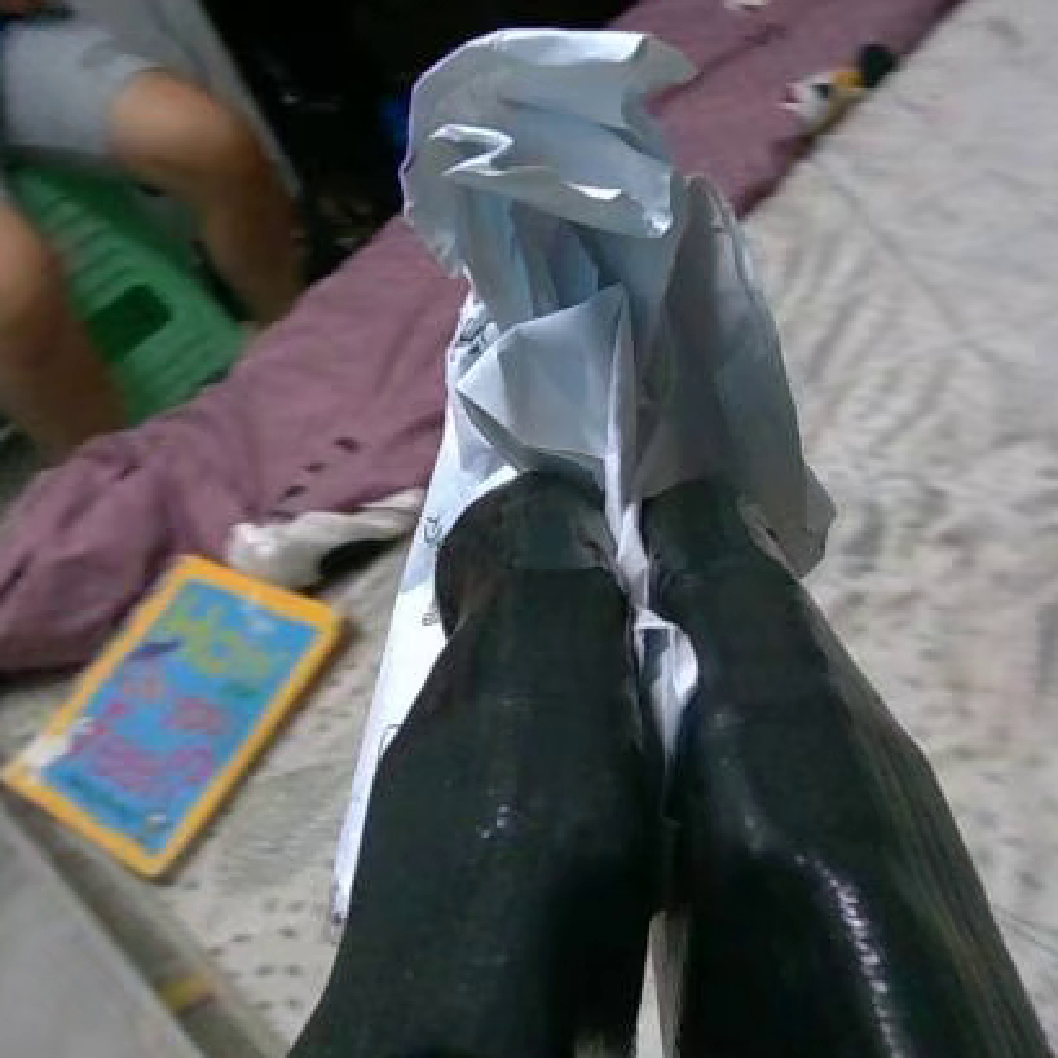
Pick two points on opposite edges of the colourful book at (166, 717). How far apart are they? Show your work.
Physical size ~ 18.2 cm
Endpoints: (78, 828), (270, 588)
Size in pixels = sqrt((270 - 78)**2 + (828 - 588)**2) = 307 px
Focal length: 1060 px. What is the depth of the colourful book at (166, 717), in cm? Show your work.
Distance = focal length * physical size / size in pixels = 1060 * 18.2 / 307 = 62.8 cm
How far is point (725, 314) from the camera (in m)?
0.098
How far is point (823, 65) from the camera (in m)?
0.948
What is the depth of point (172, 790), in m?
0.620
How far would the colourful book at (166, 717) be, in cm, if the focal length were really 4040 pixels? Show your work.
Distance = focal length * physical size / size in pixels = 4040 * 18.2 / 307 = 239.5 cm
